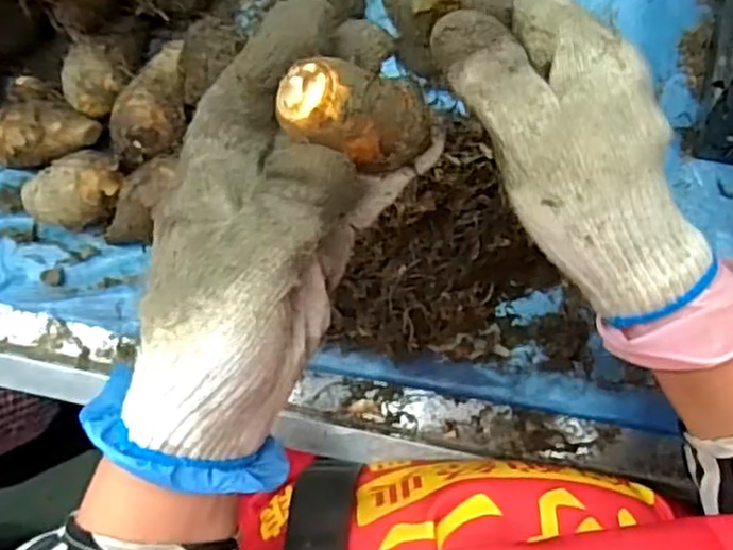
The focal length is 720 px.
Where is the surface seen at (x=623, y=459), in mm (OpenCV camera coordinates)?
(155, 110, 425)

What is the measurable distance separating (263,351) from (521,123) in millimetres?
124

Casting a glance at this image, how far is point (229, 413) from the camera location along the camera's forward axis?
0.277m

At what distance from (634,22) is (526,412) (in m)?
0.247

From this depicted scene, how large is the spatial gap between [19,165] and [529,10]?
0.324 meters

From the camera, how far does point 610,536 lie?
23.5cm

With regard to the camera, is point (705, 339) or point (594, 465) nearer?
point (705, 339)

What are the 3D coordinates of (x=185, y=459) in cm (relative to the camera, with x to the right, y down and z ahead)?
(-6.5, 6.7, 27.9)

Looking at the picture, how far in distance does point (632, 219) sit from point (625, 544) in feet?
0.362

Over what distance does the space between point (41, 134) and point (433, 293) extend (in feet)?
0.807

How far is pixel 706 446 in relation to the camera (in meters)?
0.294

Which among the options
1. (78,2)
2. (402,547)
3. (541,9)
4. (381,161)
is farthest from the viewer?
(78,2)

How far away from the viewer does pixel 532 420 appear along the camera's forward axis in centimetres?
43.2

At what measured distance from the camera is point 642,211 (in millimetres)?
254

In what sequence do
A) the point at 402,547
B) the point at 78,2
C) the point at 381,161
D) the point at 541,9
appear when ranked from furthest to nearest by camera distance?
the point at 78,2
the point at 402,547
the point at 381,161
the point at 541,9

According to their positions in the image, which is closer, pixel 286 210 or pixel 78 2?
pixel 286 210

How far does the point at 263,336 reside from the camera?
0.863ft

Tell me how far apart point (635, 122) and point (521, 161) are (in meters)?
0.043

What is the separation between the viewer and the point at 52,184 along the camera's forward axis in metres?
0.437

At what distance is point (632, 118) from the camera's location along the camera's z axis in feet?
0.811

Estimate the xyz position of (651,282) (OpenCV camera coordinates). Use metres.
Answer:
(0.106, 0.003, 0.259)

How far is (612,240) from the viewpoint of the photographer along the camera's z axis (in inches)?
10.07

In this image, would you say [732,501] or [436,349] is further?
[436,349]
